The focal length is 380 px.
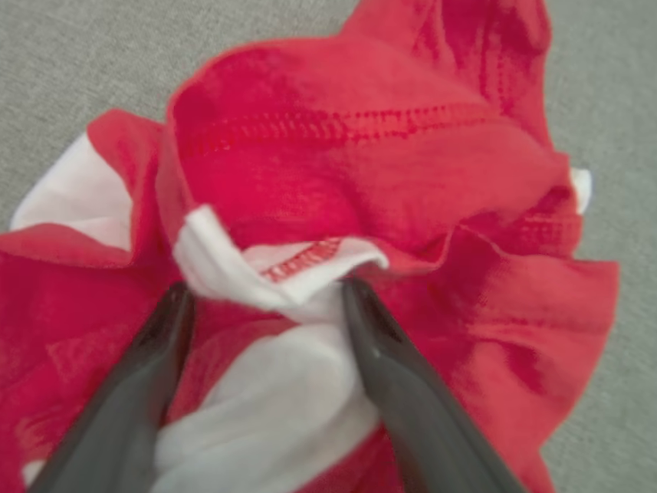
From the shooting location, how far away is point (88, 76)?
108mm

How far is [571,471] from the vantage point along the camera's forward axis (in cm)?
12.0

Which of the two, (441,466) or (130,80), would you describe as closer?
(441,466)

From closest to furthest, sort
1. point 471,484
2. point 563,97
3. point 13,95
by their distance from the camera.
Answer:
point 471,484, point 13,95, point 563,97

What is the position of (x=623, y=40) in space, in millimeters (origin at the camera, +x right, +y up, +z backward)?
(136, 95, -188)

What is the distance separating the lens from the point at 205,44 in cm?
11.9

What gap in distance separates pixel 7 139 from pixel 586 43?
225 mm

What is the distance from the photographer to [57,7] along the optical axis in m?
0.109

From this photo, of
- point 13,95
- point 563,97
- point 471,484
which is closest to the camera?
point 471,484

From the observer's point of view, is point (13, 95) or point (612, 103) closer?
point (13, 95)

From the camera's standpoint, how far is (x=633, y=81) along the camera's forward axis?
0.590 feet

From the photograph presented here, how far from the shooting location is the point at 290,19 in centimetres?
13.0

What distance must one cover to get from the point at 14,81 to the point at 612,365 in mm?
211

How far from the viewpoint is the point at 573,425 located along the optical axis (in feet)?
0.407

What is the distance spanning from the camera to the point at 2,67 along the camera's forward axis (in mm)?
101

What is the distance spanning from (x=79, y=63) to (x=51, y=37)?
0.040 feet

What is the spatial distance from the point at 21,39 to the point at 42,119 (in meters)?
0.028

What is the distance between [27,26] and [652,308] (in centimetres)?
23.2

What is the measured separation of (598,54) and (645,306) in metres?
0.110

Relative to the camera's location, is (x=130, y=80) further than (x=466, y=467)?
Yes

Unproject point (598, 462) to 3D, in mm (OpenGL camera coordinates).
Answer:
(86, -69, -124)

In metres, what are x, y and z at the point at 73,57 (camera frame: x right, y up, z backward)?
(-0.078, 0.058, -0.107)

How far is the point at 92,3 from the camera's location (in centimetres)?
11.2
